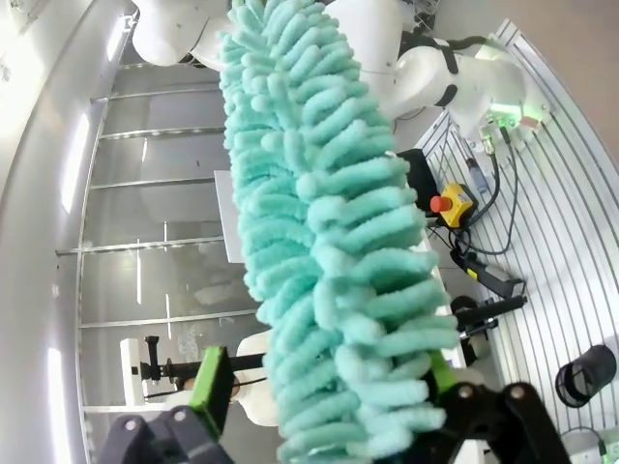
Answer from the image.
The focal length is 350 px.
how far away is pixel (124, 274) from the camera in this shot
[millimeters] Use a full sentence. Pixel (124, 274) sits 2445 mm from the camera.
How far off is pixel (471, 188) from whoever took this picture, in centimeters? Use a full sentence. Pixel (471, 188) lies at roughly 76.1 cm from the camera.
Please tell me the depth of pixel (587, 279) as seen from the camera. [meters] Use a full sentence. The camera sees pixel (587, 279) at a depth of 0.470 m.
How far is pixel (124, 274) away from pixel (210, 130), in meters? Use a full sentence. Between pixel (124, 274) and pixel (210, 130), the distance is 1.713 m.
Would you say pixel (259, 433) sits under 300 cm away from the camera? Yes.
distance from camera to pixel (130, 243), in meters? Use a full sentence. Pixel (130, 243) lies at roughly 2.569 m from the camera.
